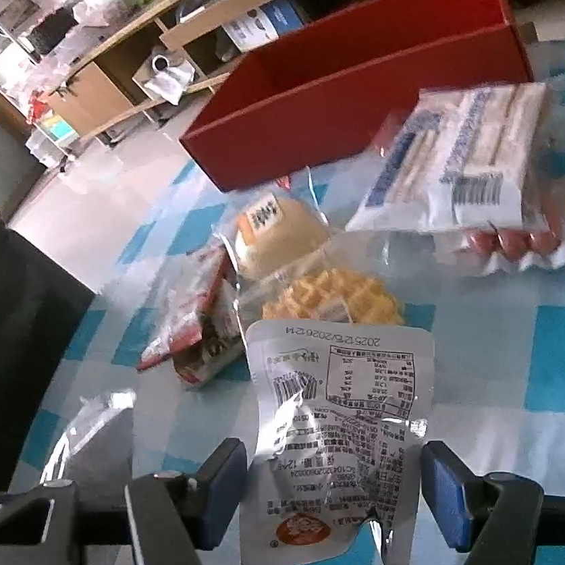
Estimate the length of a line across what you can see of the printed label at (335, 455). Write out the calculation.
Real size: about 6.8 cm
Edge pixels: (332, 557), (340, 322)
Size in pixels = sqrt((340 - 332)^2 + (557 - 322)^2) = 235 px
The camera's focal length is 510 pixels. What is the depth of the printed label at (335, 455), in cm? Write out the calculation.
Distance = focal length * real size / size in pixels = 510 * 6.8 / 235 = 14.8 cm
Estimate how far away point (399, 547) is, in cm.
13.5
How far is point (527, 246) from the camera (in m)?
0.240
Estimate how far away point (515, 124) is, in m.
0.229
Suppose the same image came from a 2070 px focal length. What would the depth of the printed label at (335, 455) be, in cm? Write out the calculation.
Distance = focal length * real size / size in pixels = 2070 * 6.8 / 235 = 59.9 cm
